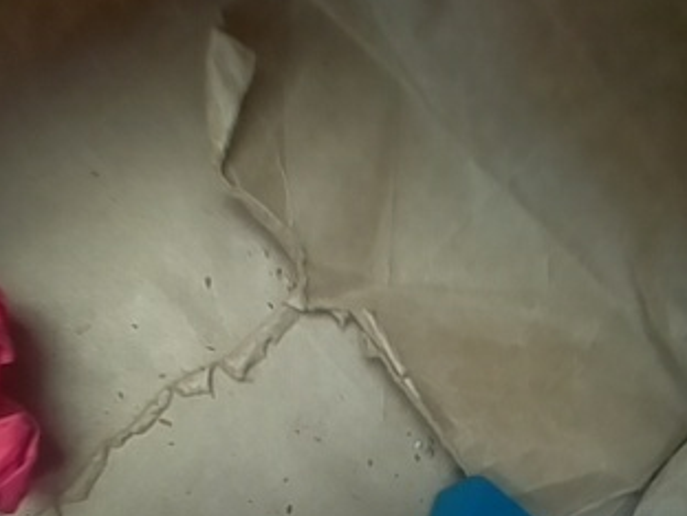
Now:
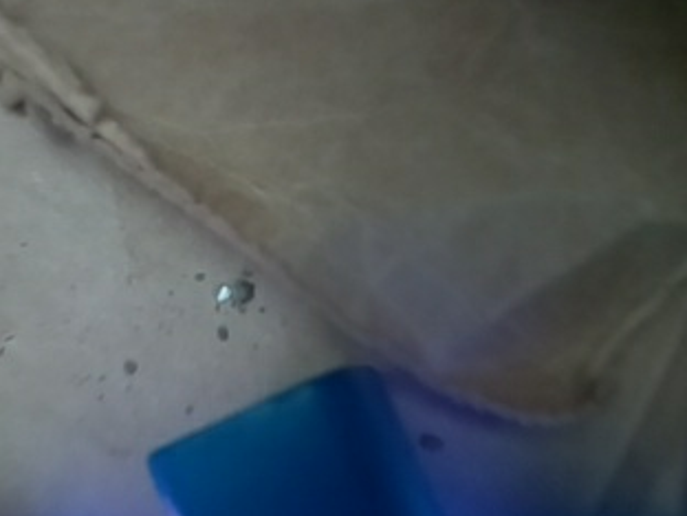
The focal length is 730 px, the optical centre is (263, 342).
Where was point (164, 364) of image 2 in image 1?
[384, 467]
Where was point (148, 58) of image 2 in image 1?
[416, 339]
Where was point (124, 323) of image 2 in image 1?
[373, 444]
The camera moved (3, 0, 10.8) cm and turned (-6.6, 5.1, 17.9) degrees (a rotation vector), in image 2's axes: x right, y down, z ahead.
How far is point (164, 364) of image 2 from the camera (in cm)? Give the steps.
Match in image 1: (384, 467)
Lens distortion: small
With the camera's turn undone = (384, 467) rotated by (6.6, -5.1, -17.9) degrees = (337, 350)
Disparity in x = 337 - 164 = 173 px
Pixels from centre = 337 - 263 = 74 px
Depth = (focal length · move right - pixels from centre · move ahead) / disparity = (730 · 3 - 74 · 10.8) / 173 = (2190 - 799.2) / 173 = 1390.8 / 173 = 8.0 cm
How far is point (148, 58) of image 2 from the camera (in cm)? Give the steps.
Match in image 1: (416, 339)
Lens distortion: small
With the camera's turn undone = (416, 339) rotated by (6.6, -5.1, -17.9) degrees = (330, 220)
Disparity in x = 330 - 148 = 182 px
Pixels from centre = 330 - 263 = 67 px
Depth = (focal length · move right - pixels from centre · move ahead) / disparity = (730 · 3 - 67 · 10.8) / 182 = (2190 - 723.6) / 182 = 1466.4 / 182 = 8.1 cm
